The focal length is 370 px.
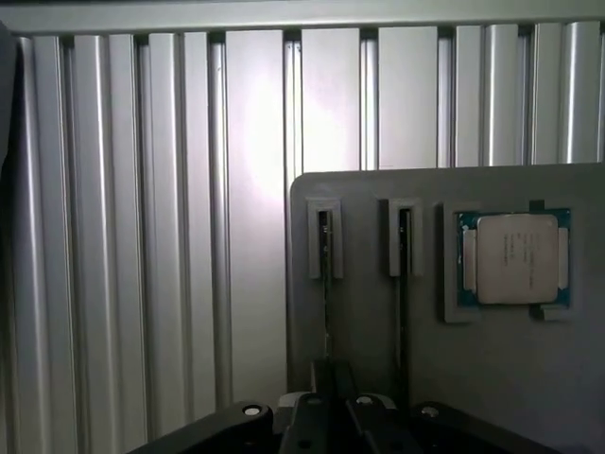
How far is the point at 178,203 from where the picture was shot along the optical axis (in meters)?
0.20

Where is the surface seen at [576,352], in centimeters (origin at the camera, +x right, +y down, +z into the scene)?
(13.9, 6.1, 18.6)

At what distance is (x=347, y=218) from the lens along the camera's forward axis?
0.19 m

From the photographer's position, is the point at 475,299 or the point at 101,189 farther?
the point at 101,189

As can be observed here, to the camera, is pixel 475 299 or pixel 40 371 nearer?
pixel 475 299

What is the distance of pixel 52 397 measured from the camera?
206 mm

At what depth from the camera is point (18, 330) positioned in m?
0.20

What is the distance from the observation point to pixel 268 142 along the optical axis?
195mm

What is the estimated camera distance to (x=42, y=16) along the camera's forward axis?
0.19m

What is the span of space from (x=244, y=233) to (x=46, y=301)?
117mm

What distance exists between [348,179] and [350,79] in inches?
2.05

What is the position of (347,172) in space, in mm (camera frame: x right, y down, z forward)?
(23, -30, 190)

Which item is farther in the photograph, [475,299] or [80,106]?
[80,106]

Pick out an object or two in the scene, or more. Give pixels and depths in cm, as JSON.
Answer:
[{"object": "ram", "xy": [324, 256], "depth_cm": 17.4}, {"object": "grey holder", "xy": [492, 377], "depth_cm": 18.9}]

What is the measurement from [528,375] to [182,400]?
183 millimetres

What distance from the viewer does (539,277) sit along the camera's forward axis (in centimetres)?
17.2

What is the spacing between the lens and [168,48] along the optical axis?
0.635 feet

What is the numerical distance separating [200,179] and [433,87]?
5.12 inches
